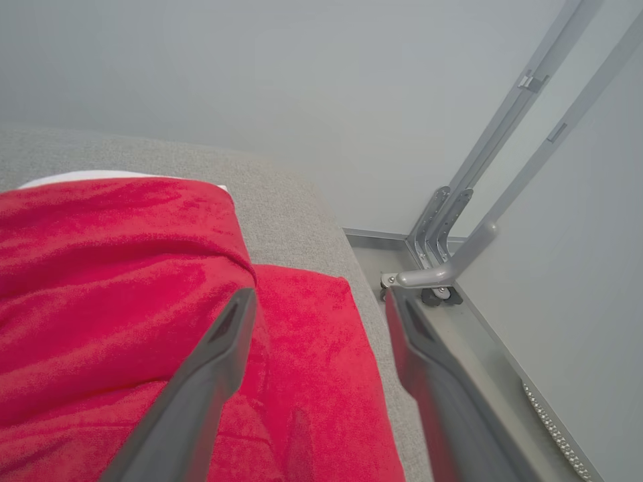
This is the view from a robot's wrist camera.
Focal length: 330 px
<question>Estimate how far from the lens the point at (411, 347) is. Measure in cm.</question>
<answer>Roughly 8.2cm.</answer>
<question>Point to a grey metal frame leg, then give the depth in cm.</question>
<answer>(443, 268), 77.6cm</answer>
